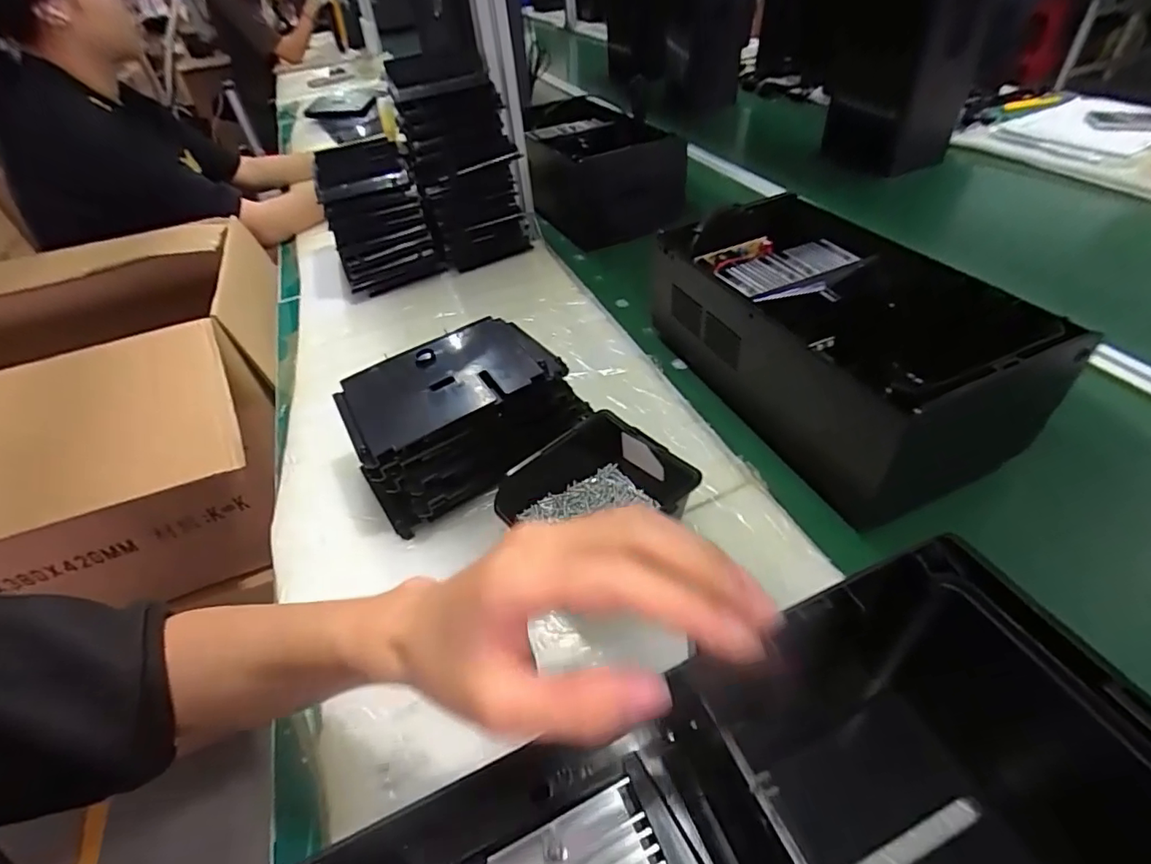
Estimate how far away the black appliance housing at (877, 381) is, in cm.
53.6
